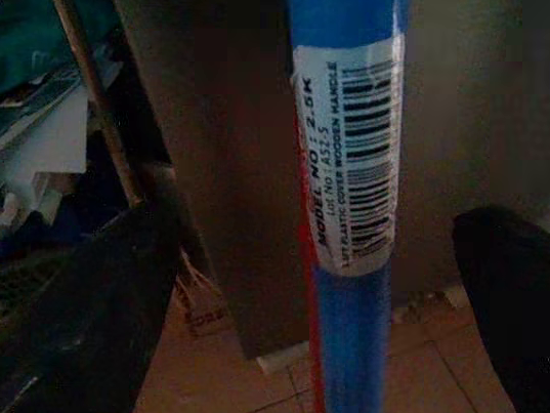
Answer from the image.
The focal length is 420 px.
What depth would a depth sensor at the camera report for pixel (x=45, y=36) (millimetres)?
Around 599 millimetres.
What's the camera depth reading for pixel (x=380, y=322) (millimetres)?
Close to 105 millimetres.
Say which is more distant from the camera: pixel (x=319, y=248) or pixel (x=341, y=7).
Pixel (x=319, y=248) is the farther one.
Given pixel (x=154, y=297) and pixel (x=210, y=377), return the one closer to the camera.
It looks like pixel (x=154, y=297) is nearer.
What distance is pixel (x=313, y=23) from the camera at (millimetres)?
Maybe 63 millimetres.
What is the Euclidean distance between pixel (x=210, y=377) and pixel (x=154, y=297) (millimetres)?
Around 795 millimetres, point to point.
